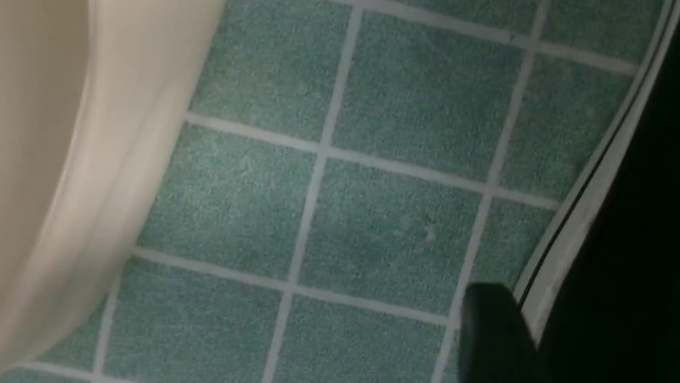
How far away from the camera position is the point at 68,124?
137 millimetres

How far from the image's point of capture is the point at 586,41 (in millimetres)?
169

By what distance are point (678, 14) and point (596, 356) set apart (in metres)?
0.095

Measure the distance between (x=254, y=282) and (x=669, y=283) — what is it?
0.371ft

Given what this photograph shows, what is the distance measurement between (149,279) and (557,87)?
12.5cm

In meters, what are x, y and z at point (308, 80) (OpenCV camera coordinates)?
(-0.008, -0.030, 0.170)

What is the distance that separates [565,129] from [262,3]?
0.291 ft

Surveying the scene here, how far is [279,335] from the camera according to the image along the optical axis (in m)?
0.182

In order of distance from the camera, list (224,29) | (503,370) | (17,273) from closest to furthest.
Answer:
(503,370), (17,273), (224,29)

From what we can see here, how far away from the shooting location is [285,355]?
7.20 inches

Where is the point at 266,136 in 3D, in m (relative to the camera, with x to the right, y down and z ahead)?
(-0.020, -0.015, 0.172)

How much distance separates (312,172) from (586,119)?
7.6 centimetres

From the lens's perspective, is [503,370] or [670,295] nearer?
[503,370]

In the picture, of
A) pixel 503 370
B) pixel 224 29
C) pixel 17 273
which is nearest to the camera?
pixel 503 370

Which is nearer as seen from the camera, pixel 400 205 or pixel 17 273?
pixel 17 273

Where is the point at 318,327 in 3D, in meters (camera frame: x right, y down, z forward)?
(-0.006, 0.039, 0.182)

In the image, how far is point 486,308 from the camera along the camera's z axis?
0.334 feet

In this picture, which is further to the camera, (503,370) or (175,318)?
(175,318)

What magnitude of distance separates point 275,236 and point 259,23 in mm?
58

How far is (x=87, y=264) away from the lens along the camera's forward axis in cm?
15.4

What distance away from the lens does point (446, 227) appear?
17.7 centimetres

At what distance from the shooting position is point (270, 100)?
0.170m

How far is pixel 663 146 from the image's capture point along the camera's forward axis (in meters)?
0.165
